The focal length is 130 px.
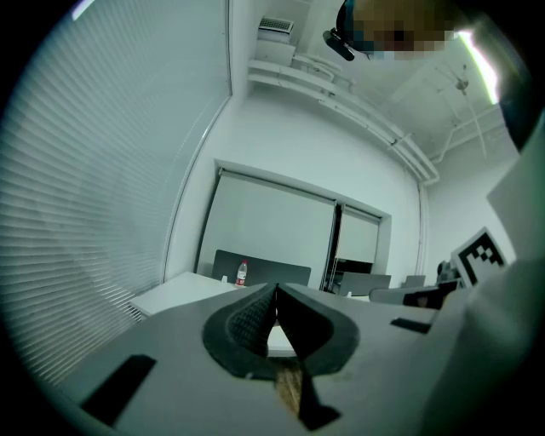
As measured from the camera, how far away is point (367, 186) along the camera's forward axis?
51.91 inches

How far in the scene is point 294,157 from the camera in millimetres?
1201

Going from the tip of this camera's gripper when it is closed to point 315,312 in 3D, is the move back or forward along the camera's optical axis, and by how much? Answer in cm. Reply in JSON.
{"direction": "back", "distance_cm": 5.1}

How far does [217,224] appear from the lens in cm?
113.6

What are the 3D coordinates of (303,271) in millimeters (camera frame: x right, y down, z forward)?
(249, 448, 1007)

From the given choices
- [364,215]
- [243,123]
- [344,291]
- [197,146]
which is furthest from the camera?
[364,215]

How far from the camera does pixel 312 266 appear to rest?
1.218 meters

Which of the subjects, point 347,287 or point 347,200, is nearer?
point 347,287

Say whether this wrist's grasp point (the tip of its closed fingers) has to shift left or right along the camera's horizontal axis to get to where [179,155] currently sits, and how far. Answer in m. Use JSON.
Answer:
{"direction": "left", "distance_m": 0.577}

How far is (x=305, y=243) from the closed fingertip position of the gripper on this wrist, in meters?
1.188

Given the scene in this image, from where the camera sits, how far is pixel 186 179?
2.510 ft

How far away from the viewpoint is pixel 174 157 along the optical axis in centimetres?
59.2

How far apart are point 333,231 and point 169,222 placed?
1.468m

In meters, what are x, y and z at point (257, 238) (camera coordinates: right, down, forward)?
(-0.150, 0.198, 1.175)

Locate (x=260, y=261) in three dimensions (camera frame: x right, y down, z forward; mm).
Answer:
(-107, 342, 972)

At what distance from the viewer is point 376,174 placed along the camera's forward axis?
1.391 m

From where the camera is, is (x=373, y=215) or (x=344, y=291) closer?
(x=344, y=291)

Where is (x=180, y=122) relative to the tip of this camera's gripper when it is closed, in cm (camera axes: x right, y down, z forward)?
(-53.2, -59.0, 41.1)

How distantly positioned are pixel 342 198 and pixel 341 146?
0.666 metres

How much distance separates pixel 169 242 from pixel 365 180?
199.7 centimetres

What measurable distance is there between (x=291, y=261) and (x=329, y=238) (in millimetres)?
483

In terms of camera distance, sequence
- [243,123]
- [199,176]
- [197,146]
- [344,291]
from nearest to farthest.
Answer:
[197,146] → [199,176] → [344,291] → [243,123]

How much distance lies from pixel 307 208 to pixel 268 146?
74.8 centimetres

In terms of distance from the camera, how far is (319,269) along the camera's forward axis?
122.3 cm

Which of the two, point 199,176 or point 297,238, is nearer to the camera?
point 199,176

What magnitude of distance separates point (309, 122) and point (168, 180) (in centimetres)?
160.2

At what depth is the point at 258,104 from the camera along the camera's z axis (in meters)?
1.268
